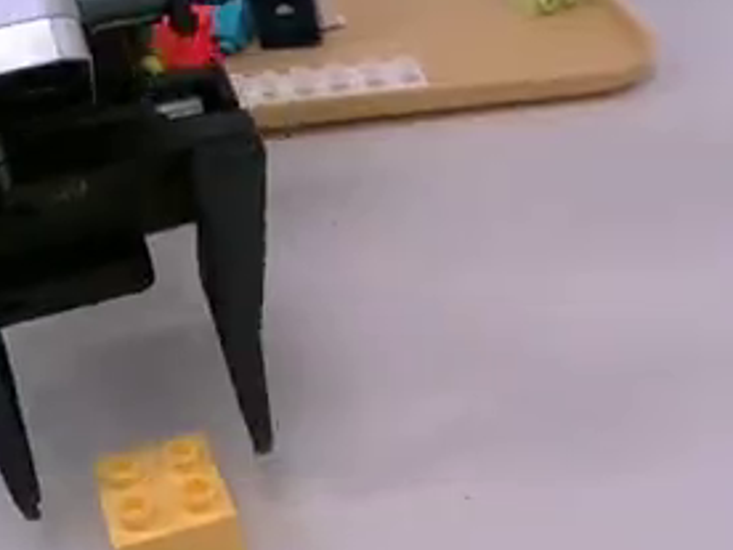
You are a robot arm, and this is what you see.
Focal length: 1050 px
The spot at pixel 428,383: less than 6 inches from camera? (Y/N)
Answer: N.
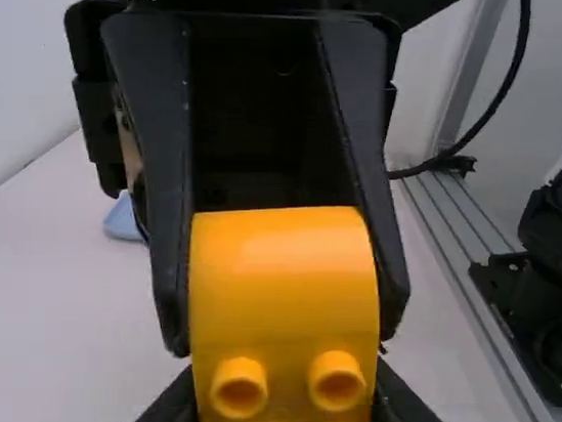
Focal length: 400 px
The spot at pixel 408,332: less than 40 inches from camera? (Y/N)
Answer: Y.
